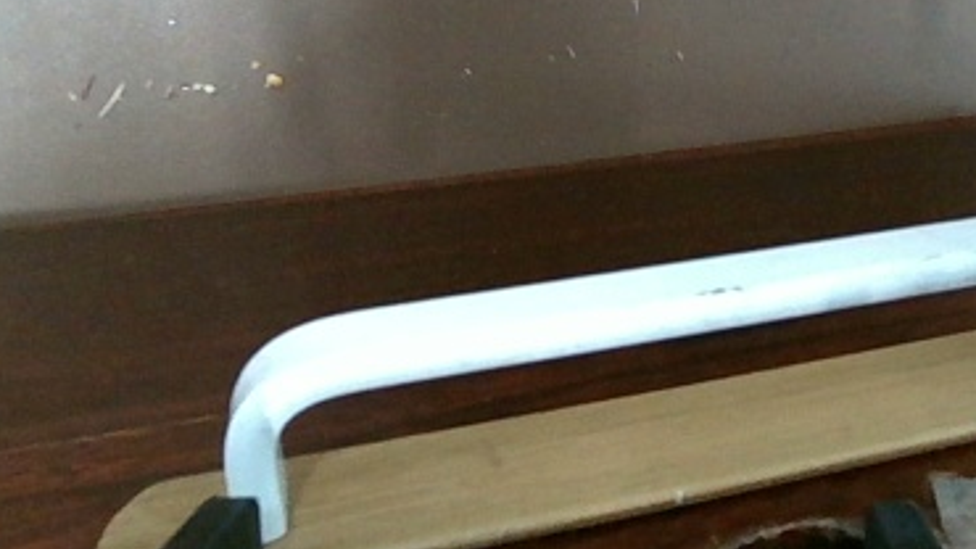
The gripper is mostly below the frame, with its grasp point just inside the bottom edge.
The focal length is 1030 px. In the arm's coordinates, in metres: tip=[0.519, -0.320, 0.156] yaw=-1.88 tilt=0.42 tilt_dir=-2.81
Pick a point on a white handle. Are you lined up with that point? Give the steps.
White handle: at (671, 310)
Going straight down, the gripper lands at: (563, 545)
Gap right in the picture ≈ 0.020 m
Gap up in the picture ≈ 0.036 m
Picture right, in the arm's axes = (cos(yaw), sin(yaw)) = (cos(-1.88), sin(-1.88)) = (-0.304, -0.953)
Picture up, in the arm's axes = (-sin(yaw), cos(yaw)) = (0.953, -0.304)
Move = gap right × picture right + gap up × picture up = 0.020 × (-0.304, -0.953) + 0.036 × (0.953, -0.304) = (0.028, -0.030) m
Goal = tip + move = (0.519, -0.320) + (0.028, -0.030) = (0.547, -0.350) m
Distance to move = √(0.028² + (-0.030)²) = 0.041 m
Lined up (within 0.02 m)? 0.041 ≥ 0.02, so no
